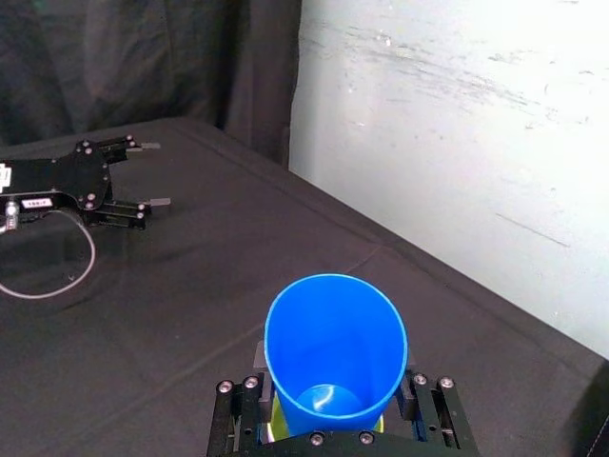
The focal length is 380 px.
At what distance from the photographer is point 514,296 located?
0.69m

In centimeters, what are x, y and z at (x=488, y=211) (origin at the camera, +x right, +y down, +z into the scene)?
(32.6, -4.1, 67.5)

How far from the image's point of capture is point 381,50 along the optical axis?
0.73 meters

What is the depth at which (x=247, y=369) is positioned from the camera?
33.1 centimetres

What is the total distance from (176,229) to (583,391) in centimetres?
47.2

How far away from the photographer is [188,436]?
0.28 metres

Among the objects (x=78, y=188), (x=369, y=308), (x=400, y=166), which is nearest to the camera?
(x=369, y=308)

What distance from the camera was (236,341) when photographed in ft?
1.17

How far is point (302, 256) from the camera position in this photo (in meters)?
0.46

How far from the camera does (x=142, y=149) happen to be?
15.38 inches

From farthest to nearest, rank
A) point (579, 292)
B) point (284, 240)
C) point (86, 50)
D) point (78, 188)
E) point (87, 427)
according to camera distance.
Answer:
point (86, 50), point (579, 292), point (284, 240), point (78, 188), point (87, 427)

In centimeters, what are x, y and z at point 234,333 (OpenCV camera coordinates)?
(-7.1, 9.6, 36.2)

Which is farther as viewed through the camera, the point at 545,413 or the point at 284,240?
the point at 284,240

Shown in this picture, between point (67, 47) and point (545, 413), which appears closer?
point (545, 413)

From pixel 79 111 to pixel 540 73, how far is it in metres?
0.79

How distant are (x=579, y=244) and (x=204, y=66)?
29.84 inches

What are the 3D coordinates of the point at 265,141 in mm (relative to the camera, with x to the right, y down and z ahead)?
(-102, -220, 886)

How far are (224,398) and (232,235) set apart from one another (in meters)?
0.35

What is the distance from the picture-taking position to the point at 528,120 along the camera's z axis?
0.57 meters

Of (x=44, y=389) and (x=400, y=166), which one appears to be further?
(x=400, y=166)

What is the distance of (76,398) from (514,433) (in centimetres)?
35.4

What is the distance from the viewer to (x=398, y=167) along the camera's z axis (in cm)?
79.7

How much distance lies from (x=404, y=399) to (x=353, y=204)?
2.653 ft
